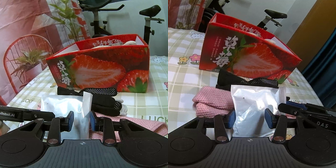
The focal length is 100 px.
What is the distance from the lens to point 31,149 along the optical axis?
0.042 meters

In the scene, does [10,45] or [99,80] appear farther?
[10,45]

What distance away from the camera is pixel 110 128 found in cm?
7.1

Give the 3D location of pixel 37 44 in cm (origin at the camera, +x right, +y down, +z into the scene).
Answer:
(-34.3, -30.2, 61.2)

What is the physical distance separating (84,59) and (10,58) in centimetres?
55.4

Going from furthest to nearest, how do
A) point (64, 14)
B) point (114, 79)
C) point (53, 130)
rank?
1. point (64, 14)
2. point (114, 79)
3. point (53, 130)

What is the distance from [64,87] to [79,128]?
22.2cm

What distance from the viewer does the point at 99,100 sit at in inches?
8.00

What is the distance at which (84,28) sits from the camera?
91.6 centimetres

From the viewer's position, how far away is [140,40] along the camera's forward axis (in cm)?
23.3

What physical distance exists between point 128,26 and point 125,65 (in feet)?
3.714

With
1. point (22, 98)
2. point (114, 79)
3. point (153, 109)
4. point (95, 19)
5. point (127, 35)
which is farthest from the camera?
point (95, 19)

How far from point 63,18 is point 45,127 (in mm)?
914

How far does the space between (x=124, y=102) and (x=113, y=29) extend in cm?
123.8

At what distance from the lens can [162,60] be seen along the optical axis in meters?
0.336

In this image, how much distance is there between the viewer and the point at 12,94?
53.1 cm

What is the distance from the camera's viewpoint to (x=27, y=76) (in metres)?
0.605

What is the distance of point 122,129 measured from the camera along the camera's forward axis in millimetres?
71

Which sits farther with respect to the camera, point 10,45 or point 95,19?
point 95,19

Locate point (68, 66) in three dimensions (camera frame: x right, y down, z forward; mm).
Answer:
(-45, -52, 276)

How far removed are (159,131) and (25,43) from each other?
0.786m

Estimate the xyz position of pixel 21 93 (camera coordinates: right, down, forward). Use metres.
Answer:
(-0.343, 0.048, 0.447)
